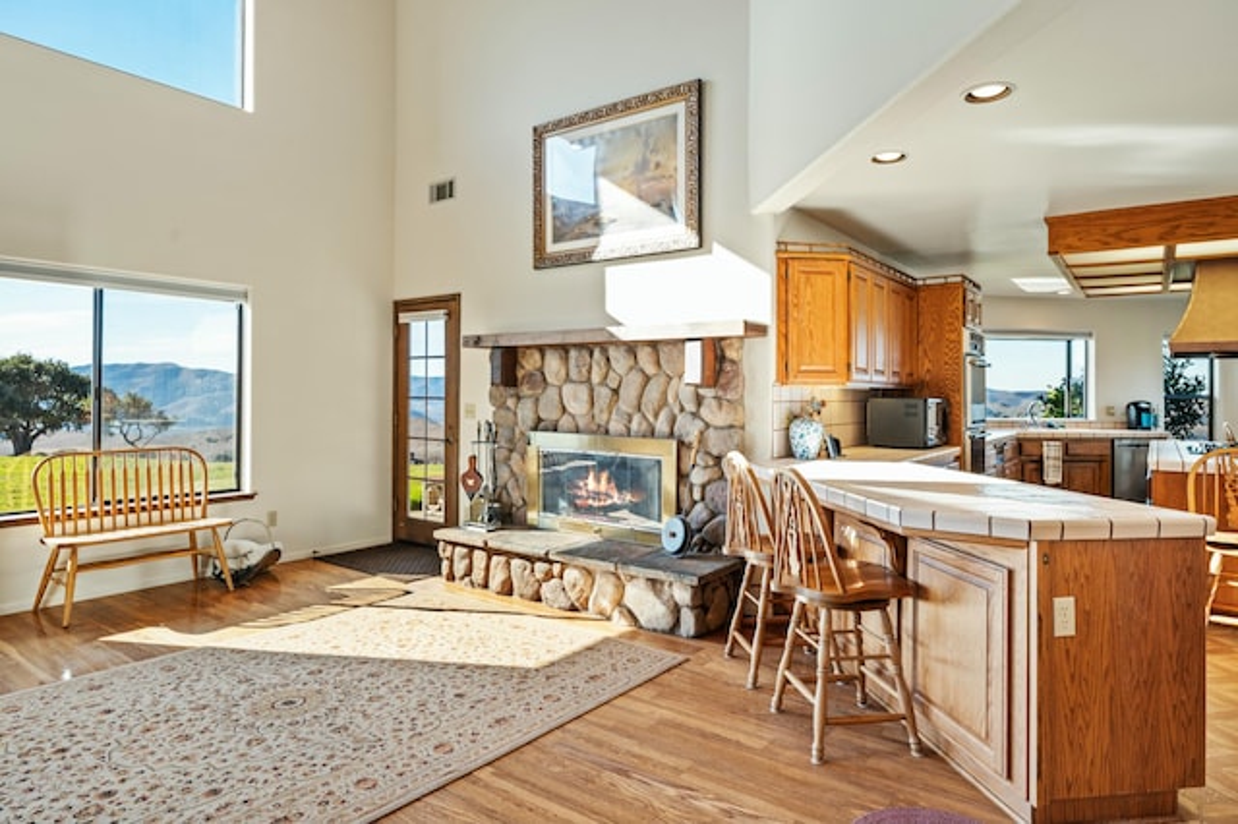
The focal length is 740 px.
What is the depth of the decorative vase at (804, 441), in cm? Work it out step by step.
Edges: (807, 416), (807, 460)
Physical size ≈ 27.2 cm
Apparent size = 460 - 416 = 44 px
Depth = focal length × physical size / apparent size = 740 × 27.2 / 44 = 457.5 cm
